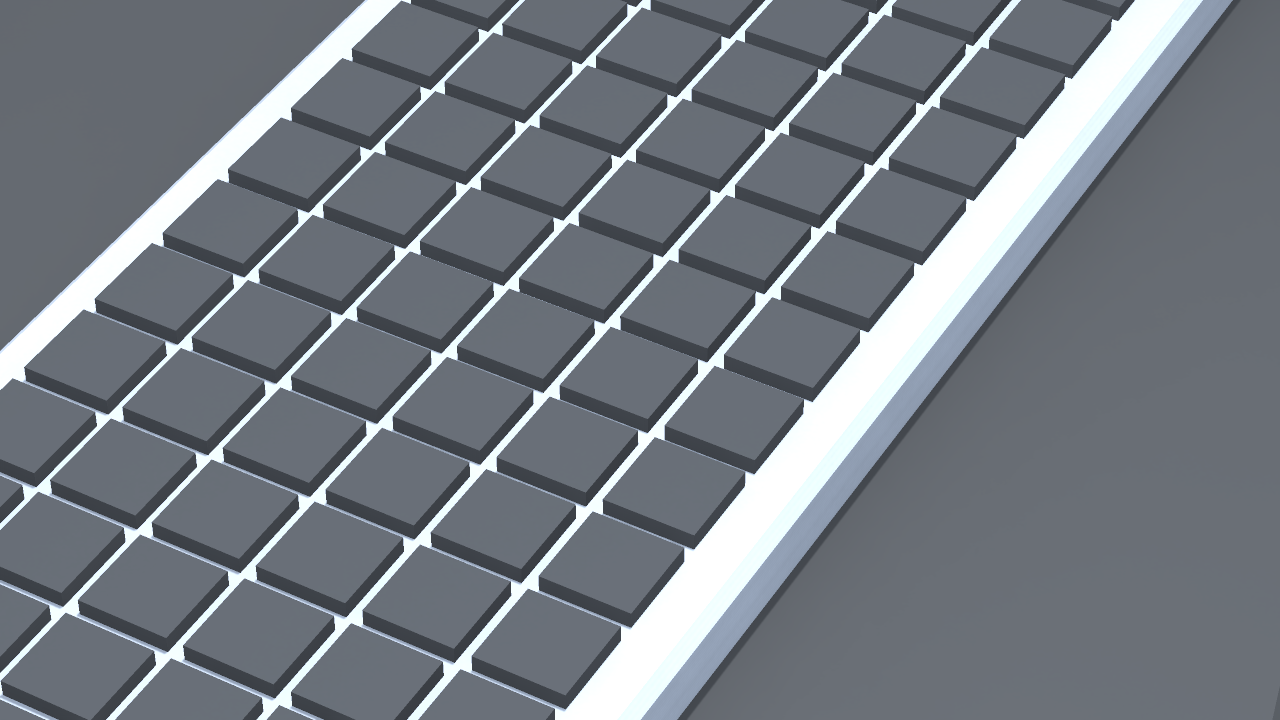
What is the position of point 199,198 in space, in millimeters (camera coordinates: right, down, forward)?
(-73, -27, 662)

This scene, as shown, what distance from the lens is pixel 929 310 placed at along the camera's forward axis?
0.644 m

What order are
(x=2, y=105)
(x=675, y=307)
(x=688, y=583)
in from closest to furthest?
(x=688, y=583) < (x=675, y=307) < (x=2, y=105)

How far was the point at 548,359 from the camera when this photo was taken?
63.1 centimetres

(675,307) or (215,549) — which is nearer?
(215,549)

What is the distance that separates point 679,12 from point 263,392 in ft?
0.387

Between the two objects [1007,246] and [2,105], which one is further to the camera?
[2,105]

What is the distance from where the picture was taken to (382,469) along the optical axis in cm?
61.3

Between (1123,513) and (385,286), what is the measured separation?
0.124 metres

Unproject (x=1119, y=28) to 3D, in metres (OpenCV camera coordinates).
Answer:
(0.084, -0.058, 0.699)

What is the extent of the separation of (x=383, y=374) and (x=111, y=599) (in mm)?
62

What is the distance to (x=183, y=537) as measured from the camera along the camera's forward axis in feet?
1.976

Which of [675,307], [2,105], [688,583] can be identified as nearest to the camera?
[688,583]

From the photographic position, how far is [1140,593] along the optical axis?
61.5cm

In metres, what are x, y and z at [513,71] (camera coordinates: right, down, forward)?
(-0.022, -0.050, 0.687)

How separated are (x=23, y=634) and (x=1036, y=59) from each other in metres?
0.211

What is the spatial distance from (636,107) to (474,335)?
2.51 inches

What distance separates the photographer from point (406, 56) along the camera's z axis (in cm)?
69.0

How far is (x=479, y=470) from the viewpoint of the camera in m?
0.617

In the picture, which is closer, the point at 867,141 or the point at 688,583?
the point at 688,583

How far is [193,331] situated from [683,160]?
88 millimetres

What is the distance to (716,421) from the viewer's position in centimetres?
62.0

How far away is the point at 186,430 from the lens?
2.033 feet
